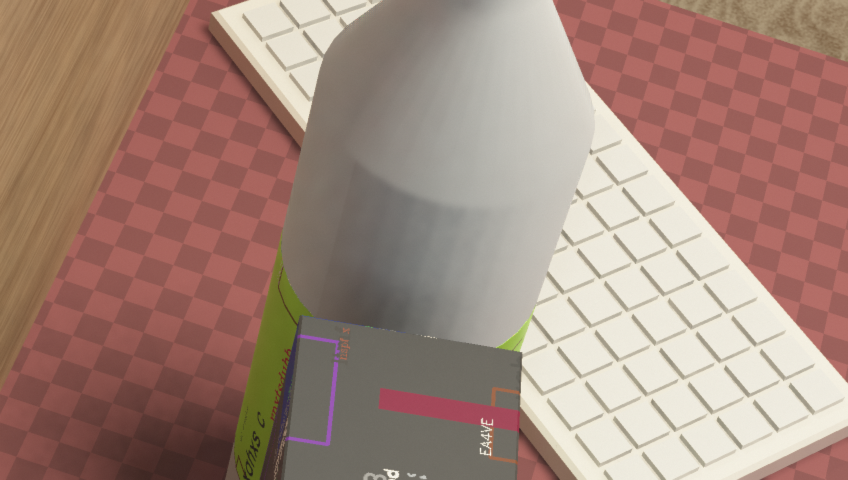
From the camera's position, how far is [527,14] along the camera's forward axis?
2.597ft

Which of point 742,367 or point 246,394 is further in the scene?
point 742,367

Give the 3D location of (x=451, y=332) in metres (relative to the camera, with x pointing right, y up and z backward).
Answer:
(0.009, -0.029, -0.856)

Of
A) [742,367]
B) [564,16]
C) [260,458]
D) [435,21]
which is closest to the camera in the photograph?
[435,21]

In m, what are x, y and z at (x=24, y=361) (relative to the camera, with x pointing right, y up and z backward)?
(-0.153, -0.047, -1.031)

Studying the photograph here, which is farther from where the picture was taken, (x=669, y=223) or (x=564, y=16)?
(x=564, y=16)

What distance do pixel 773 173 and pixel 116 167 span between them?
0.287 meters

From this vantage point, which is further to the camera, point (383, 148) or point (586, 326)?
point (586, 326)

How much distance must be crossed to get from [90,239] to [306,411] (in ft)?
0.995

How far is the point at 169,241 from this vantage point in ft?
3.554

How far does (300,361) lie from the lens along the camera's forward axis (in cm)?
80.6

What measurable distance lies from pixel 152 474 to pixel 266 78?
8.02 inches

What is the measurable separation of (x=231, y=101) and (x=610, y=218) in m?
0.168

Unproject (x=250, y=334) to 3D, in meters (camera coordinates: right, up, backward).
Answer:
(-0.068, -0.037, -1.060)

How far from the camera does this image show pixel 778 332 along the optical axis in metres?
1.090

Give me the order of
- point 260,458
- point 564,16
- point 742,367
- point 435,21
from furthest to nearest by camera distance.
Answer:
point 564,16
point 742,367
point 260,458
point 435,21

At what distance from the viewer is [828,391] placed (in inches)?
42.32

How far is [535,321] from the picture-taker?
1072mm

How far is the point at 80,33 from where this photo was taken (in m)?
0.942

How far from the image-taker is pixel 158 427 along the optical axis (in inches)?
40.26

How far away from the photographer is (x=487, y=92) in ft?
2.612

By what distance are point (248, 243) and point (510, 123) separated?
30.6 centimetres

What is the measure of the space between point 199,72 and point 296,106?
0.164 ft
